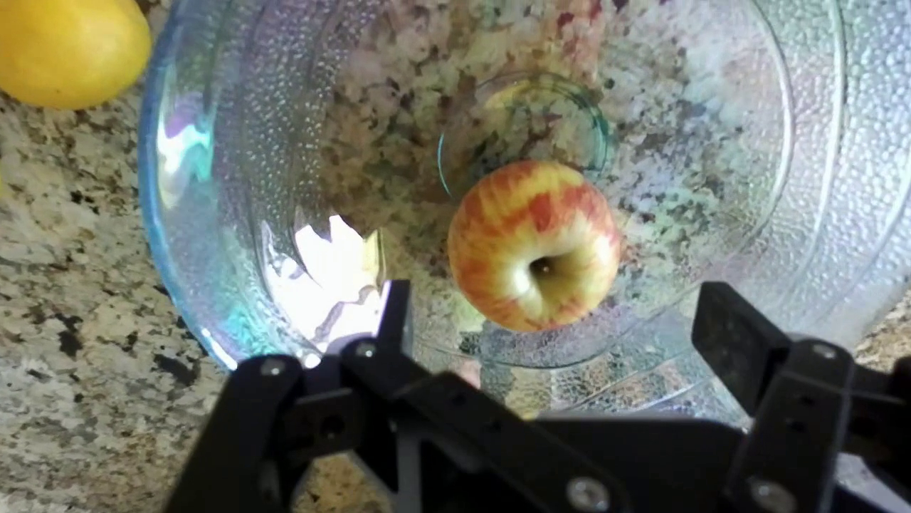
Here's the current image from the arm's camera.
[request] If an object sitting exactly at the photo's centre swapped places with the lemon, which way would the lemon move, left or right?
[reply] Right.
[request] A person faces the camera. To push the lemon toward the round red-yellow apple, which way should they slide it, their left or right?
[reply] Left.
